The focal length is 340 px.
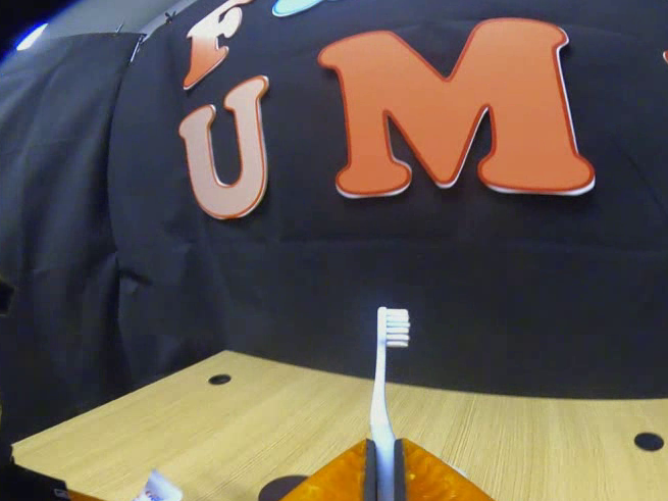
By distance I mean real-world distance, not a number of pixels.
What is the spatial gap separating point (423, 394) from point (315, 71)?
2.226 feet

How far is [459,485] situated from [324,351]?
592 mm

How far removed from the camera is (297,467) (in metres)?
0.364

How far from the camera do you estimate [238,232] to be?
67.2cm

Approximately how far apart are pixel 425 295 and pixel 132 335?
775 millimetres

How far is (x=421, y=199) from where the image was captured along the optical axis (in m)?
0.448

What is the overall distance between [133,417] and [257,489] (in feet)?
1.203

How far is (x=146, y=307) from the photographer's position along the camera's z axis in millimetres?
758

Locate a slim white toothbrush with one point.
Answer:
(383, 406)

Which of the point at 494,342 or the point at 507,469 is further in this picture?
the point at 494,342

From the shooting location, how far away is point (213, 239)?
0.722m

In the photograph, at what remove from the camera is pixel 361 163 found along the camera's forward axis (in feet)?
1.577

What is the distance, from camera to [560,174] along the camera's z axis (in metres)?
0.331

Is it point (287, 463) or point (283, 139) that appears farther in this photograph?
point (283, 139)

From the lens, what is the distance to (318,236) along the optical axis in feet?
1.853

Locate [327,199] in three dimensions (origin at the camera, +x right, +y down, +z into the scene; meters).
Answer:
(-0.011, -0.096, 0.533)

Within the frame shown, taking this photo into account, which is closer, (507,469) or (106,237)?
(507,469)

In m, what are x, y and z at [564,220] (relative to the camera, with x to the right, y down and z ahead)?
(0.292, -0.057, 0.346)
